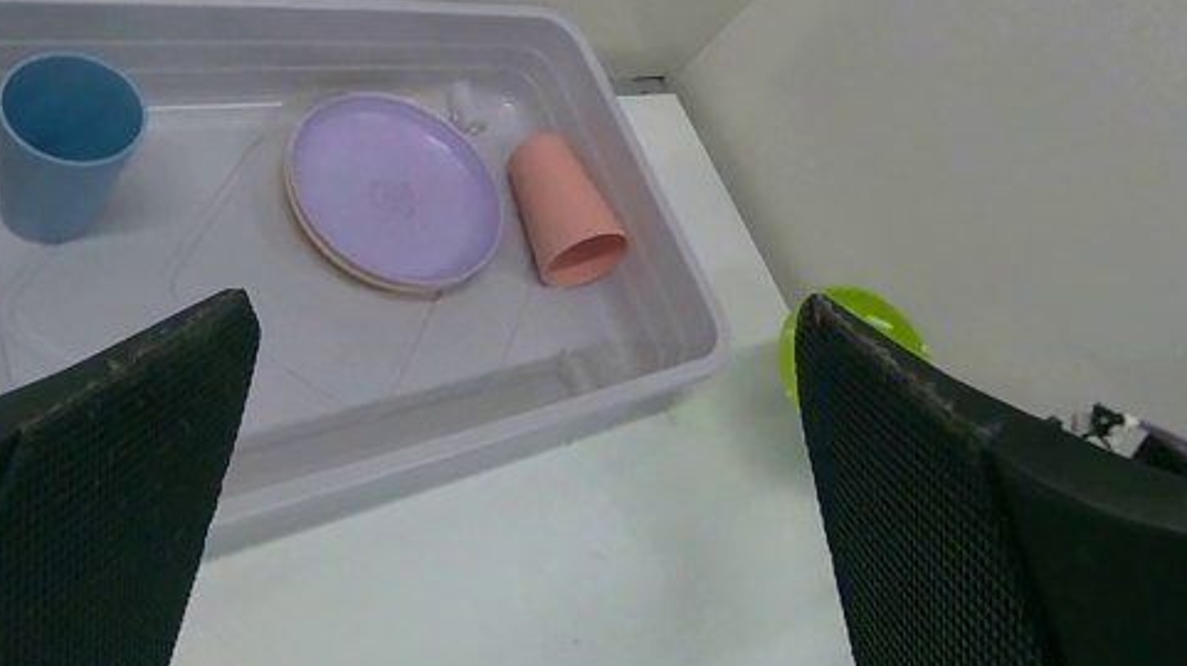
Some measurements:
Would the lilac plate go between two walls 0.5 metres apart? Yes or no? yes
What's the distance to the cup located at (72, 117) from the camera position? about 0.657 metres
